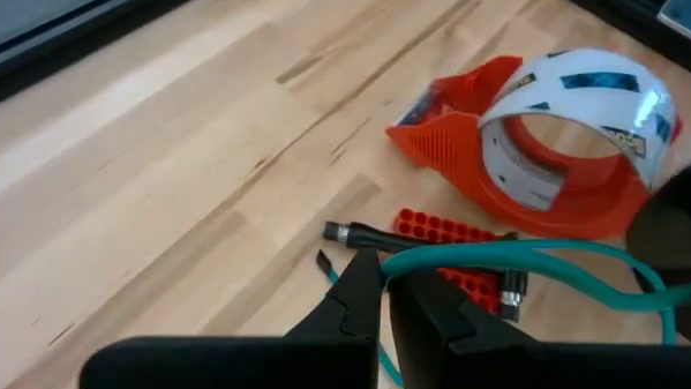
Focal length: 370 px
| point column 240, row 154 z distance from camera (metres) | 0.224 |
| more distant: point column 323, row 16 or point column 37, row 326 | point column 323, row 16 |
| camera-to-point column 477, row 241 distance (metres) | 0.203 |
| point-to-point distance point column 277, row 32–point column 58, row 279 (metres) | 0.206 |
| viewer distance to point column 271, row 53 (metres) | 0.263 |
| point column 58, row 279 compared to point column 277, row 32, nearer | point column 58, row 279 |
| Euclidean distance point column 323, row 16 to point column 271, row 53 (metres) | 0.057 |
